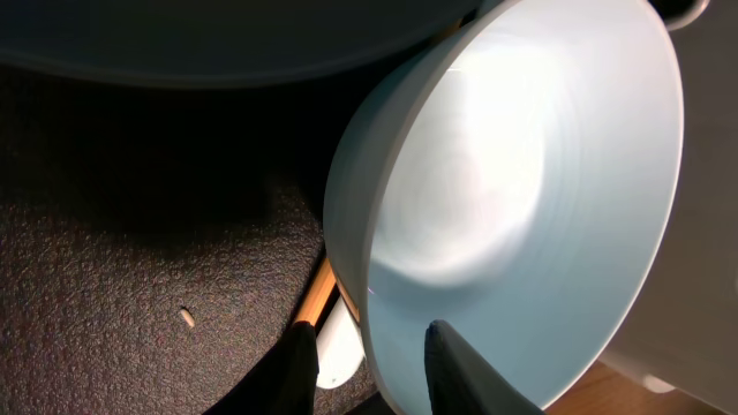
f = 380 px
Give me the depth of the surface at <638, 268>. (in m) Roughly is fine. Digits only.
0.13
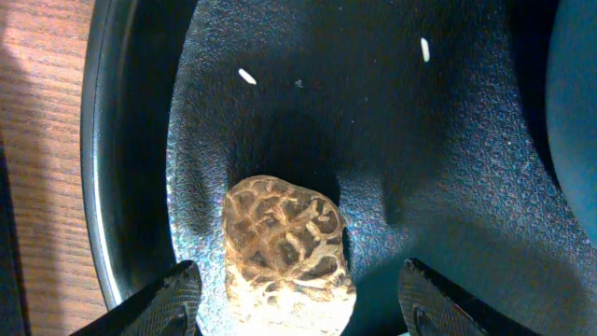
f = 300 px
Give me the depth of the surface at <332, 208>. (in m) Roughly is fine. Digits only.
0.09
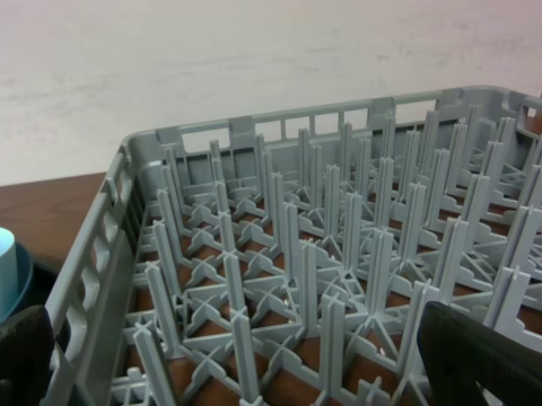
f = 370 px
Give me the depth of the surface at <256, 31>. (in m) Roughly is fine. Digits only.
0.53
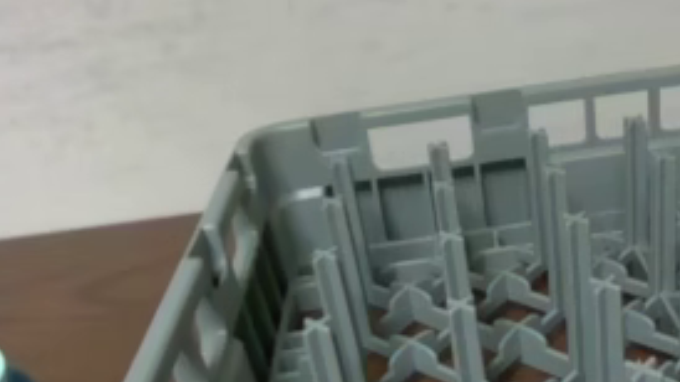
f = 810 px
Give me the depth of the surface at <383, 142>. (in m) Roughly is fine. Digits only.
0.50
